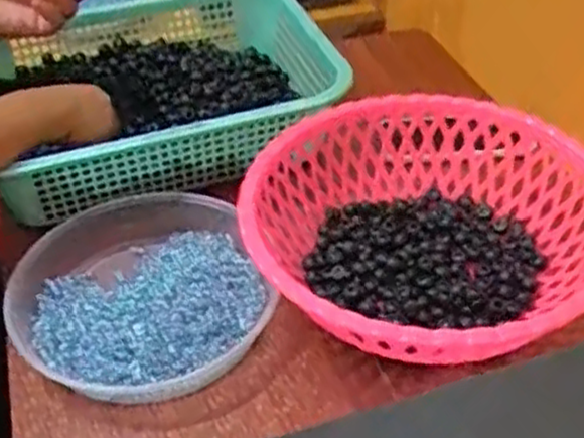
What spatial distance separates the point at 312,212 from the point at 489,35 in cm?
37.5

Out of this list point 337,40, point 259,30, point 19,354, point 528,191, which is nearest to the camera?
point 19,354

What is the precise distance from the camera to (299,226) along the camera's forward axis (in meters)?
0.721

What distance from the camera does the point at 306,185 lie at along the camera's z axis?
744 mm

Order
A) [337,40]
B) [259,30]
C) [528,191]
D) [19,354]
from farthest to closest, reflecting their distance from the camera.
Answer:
[337,40]
[259,30]
[528,191]
[19,354]

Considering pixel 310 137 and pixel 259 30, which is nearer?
pixel 310 137

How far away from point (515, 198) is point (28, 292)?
1.480ft

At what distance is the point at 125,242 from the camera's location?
2.582 ft

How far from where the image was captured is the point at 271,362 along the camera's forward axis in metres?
0.659

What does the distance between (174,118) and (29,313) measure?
27.2 centimetres

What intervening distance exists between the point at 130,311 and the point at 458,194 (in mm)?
331

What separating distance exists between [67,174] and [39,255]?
0.258 ft

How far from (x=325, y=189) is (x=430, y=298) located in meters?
0.158

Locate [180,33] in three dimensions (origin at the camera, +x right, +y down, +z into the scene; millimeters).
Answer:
(-133, -222, 943)

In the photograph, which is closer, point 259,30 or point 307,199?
point 307,199

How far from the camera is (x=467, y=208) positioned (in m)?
0.754

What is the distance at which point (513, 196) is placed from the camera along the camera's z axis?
0.735 metres

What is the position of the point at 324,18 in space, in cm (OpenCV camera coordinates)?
(4.8, -29.1, 113.9)

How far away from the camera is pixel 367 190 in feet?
2.541

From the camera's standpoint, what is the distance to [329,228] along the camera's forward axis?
0.728 m

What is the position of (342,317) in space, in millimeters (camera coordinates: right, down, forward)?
(36, 69, 549)

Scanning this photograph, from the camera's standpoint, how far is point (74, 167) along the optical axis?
0.727m
